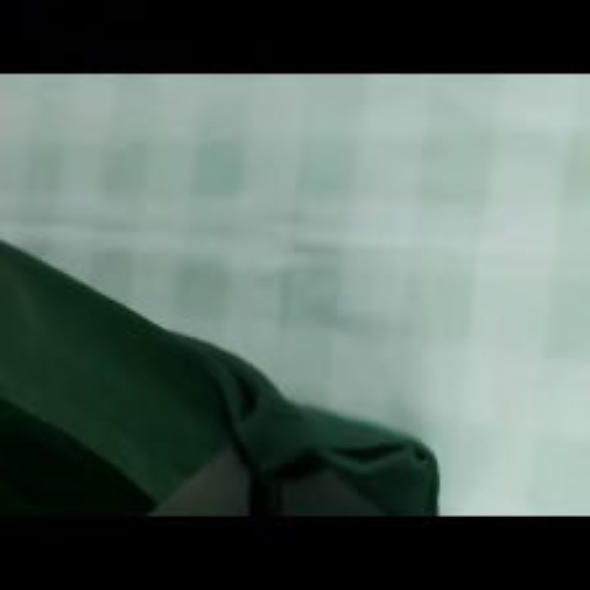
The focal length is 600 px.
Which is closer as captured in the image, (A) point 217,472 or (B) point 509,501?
(A) point 217,472

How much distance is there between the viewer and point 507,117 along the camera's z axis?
0.340m

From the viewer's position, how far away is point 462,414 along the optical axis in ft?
1.135

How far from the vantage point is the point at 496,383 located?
1.119 feet

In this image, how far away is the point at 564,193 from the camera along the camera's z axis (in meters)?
0.329

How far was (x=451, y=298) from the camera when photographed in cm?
35.2

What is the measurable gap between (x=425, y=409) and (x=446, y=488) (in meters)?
0.046

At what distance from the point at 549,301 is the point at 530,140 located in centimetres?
8.9

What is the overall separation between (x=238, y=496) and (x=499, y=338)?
246 mm

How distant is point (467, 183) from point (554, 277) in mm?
72

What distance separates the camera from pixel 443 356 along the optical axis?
353mm

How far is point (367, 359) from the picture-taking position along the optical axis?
0.371 m

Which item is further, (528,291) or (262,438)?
(528,291)

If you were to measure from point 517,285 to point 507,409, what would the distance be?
0.070 metres

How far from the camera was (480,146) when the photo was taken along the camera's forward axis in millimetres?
346

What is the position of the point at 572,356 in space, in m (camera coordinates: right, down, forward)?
(0.171, 0.016, 0.327)

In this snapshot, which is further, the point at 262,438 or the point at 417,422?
the point at 417,422

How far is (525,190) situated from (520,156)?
19 mm

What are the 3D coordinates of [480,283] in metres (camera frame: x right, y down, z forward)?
(0.129, -0.026, 0.346)

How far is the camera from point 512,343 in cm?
33.9

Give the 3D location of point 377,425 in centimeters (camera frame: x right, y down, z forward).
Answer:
(7.4, 5.9, 36.5)
